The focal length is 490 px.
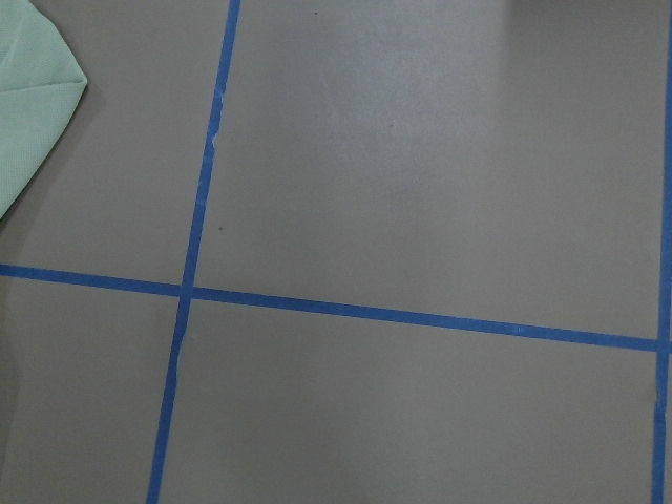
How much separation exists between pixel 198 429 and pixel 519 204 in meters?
0.329

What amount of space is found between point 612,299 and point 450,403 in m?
0.162

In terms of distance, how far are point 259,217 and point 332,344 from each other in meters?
0.125

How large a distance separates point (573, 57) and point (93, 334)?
48.3 centimetres

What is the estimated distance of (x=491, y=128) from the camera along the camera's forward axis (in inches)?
16.83

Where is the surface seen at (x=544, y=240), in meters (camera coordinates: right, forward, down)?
(0.177, 0.414, -0.008)

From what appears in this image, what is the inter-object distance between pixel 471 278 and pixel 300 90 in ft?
0.732

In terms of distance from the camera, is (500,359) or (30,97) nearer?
(500,359)

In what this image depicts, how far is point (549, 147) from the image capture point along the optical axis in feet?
1.393

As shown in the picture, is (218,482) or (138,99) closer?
(218,482)

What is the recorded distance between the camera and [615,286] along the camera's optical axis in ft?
1.342

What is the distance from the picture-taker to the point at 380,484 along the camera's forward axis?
0.390 m

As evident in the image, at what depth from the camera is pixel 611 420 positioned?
395 millimetres

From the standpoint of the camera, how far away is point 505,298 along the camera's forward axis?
1.341 ft

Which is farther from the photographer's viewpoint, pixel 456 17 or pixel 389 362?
pixel 456 17

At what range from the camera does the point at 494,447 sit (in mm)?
394

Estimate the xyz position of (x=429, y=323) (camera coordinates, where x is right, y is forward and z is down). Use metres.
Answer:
(0.078, 0.407, 0.062)

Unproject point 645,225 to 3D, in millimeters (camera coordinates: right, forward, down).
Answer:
(264, 415, -22)

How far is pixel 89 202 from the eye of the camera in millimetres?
422

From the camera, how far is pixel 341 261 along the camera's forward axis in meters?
0.414

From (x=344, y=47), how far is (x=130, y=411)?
364 millimetres
